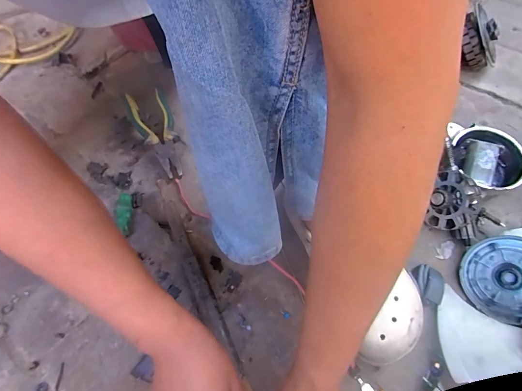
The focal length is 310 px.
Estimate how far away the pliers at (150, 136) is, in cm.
52.0
